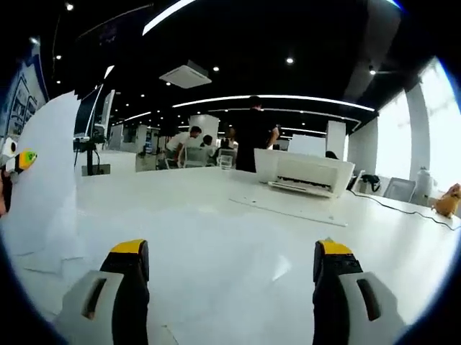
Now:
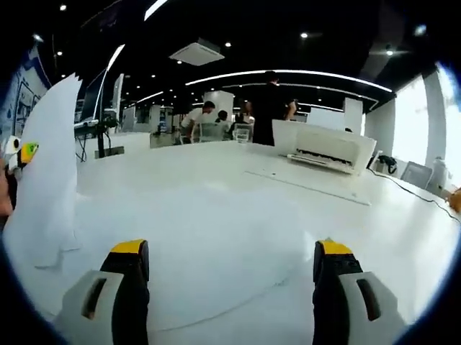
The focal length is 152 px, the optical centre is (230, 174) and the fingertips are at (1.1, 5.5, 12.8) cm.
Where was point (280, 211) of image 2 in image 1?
[259, 235]
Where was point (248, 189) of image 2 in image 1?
[231, 215]
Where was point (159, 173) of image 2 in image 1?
[149, 197]
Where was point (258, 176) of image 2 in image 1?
[240, 204]
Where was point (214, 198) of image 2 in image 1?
[201, 222]
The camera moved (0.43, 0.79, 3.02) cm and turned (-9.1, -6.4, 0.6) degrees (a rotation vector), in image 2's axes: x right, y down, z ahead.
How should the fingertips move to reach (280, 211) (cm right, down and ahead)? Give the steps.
Match in image 1: (259, 235)
Lens distortion: small
Corrected for the turn = (259, 235) rotated by (9.1, 6.4, -0.6) degrees = (276, 209)
Parallax in x = 276 − 280 = -4 px, too small to triangulate
Depth by eye ≈ 18.9 cm
Right of the camera ≈ 6.6 cm
Down from the camera ≈ 4.9 cm
From the fingertips = (right, down, depth) − fingertips = (6.6, 4.9, 18.9) − (1.1, 5.5, 12.8) = (5.5, -0.6, 6.1) cm
Between the fingers? no
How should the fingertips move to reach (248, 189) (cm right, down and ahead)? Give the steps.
Match in image 1: (231, 215)
Lens distortion: small
Corrected for the turn = (231, 215) rotated by (9.1, 6.4, -0.6) degrees = (248, 190)
Parallax in y = 190 − 189 = 1 px, too small to triangulate
Depth by eye ≈ 25.7 cm
Right of the camera = (x − centre x) × depth ÷ focal length = (248 − 230) × 25.7 ÷ 152 = 3.0 cm
Down from the camera = (y − centre y) × depth ÷ focal length = (189 − 174) × 25.7 ÷ 152 = 2.5 cm
From the fingertips = (right, down, depth) − fingertips = (3.0, 2.5, 25.7) − (1.1, 5.5, 12.8) = (1.9, -3.0, 12.9) cm
Between the fingers? no
